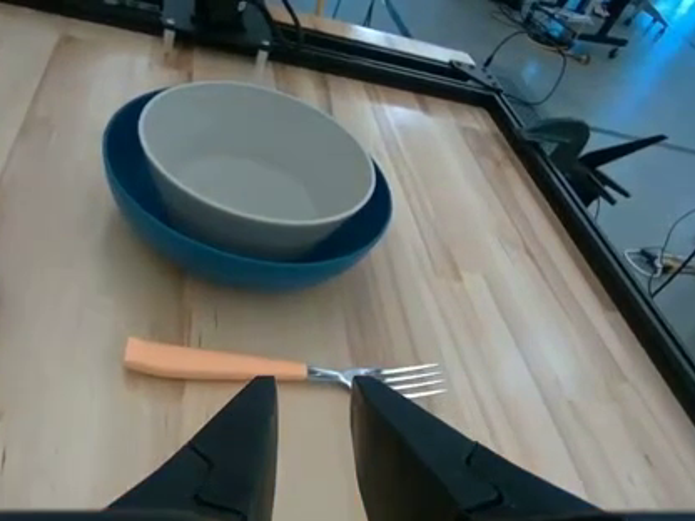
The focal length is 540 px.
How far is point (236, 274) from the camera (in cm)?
34.2
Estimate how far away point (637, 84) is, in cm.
395.5
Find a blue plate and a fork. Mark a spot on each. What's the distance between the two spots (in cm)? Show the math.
Blue plate: at (213, 264), depth ≈ 33.7 cm
Fork: at (161, 359), depth ≈ 31.6 cm
Gap in the image plane ≈ 6.4 cm
Depth gap = 33.7 - 31.6 = 2.1 cm
Straight-line distance = sqrt(gap in the image plane^2 + depth gap^2) = sqrt(6.4^2 + 2.1^2) = 6.7 cm
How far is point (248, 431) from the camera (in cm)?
7.8
